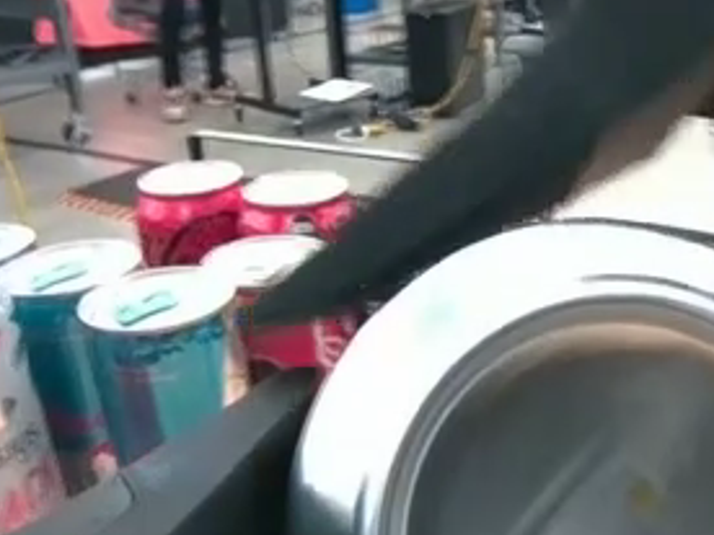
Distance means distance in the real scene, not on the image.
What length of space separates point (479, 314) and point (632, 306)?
16mm

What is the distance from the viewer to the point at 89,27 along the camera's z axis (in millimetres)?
4876

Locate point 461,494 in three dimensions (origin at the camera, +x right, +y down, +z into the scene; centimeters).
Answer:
(1.1, 2.3, 8.3)

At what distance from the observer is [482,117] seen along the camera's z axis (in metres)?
0.10

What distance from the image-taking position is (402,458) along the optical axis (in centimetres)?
8.0

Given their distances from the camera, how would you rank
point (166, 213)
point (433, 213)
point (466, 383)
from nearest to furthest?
point (466, 383) < point (433, 213) < point (166, 213)

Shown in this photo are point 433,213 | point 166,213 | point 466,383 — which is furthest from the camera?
point 166,213

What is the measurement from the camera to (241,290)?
0.34 m

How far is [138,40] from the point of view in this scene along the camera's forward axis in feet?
16.21

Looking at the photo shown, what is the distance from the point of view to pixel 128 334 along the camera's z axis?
30.0cm

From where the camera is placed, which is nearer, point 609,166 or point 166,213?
point 609,166

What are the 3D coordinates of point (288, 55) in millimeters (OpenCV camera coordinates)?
(-375, -1231, 4994)

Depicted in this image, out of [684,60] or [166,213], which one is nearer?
[684,60]

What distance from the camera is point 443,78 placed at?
4.38m

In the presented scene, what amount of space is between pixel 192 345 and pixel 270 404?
0.21m

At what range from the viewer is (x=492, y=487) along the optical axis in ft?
0.27

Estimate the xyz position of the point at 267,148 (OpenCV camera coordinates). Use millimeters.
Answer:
(-388, -544, 3960)

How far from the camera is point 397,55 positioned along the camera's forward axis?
197.09 inches

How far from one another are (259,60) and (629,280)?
4.63 m

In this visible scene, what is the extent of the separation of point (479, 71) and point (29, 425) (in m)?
4.50

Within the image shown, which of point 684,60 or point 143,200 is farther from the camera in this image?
point 143,200

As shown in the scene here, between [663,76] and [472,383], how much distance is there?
0.05 metres

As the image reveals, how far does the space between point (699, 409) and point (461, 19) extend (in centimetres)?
456.4
